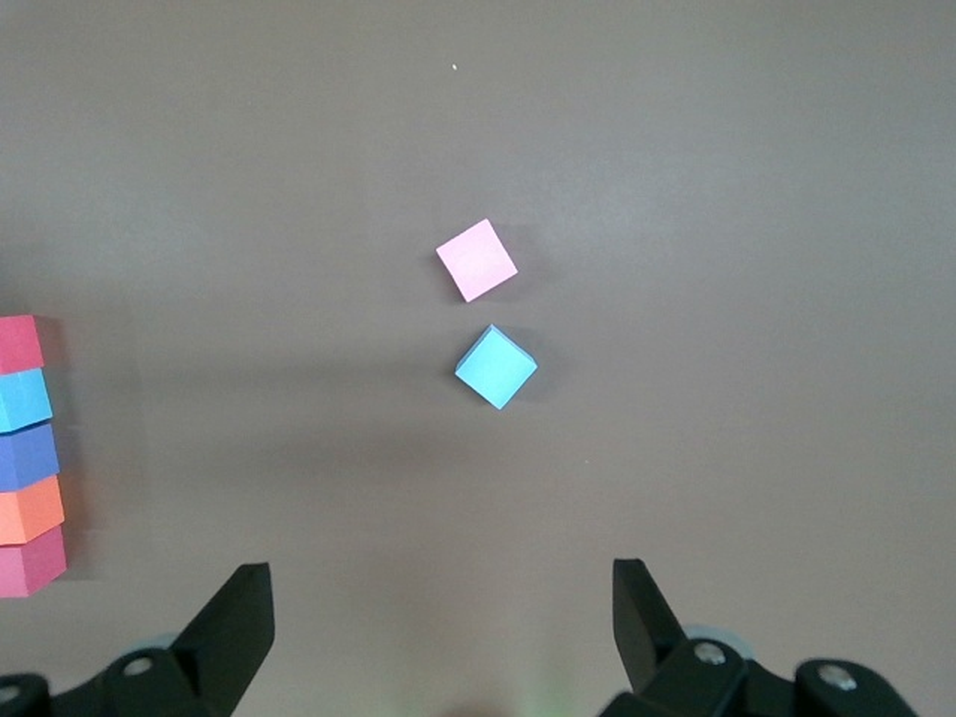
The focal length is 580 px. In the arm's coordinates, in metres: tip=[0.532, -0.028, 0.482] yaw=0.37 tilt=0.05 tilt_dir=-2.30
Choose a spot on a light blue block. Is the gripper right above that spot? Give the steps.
Light blue block: at (493, 366)
Going straight down, the gripper lands at: (483, 362)
Error right in the image ≈ 0.010 m
Error up in the image ≈ -0.005 m
Image right, in the arm's axes = (cos(yaw), sin(yaw)) = (cos(0.37), sin(0.37)) = (0.932, 0.362)
Image up, in the arm's axes = (-sin(yaw), cos(yaw)) = (-0.362, 0.932)
Move = error right × image right + error up × image up = 0.010 × (0.932, 0.362) + (-0.005) × (-0.362, 0.932) = (0.011, -0.001) m
Target = tip + move = (0.532, -0.028) + (0.011, -0.001) = (0.543, -0.029) m
Length of the move = √(0.011² + (-0.001)²) = 0.011 m
Lined up (within 0.02 m)? 0.011 < 0.02, so yes
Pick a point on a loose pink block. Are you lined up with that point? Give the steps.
Loose pink block: at (478, 259)
Going straight down, the gripper lands at: (483, 362)
Error right in the image ≈ -0.003 m
Error up in the image ≈ 0.103 m
Image right, in the arm's axes = (cos(yaw), sin(yaw)) = (cos(0.37), sin(0.37)) = (0.932, 0.362)
Image up, in the arm's axes = (-sin(yaw), cos(yaw)) = (-0.362, 0.932)
Move = error right × image right + error up × image up = -0.003 × (0.932, 0.362) + 0.103 × (-0.362, 0.932) = (-0.040, 0.095) m
Target = tip + move = (0.532, -0.028) + (-0.040, 0.095) = (0.492, 0.067) m
Length of the move = √((-0.040)² + 0.095²) = 0.103 m
Lined up (within 0.02 m)? 0.103 ≥ 0.02, so no
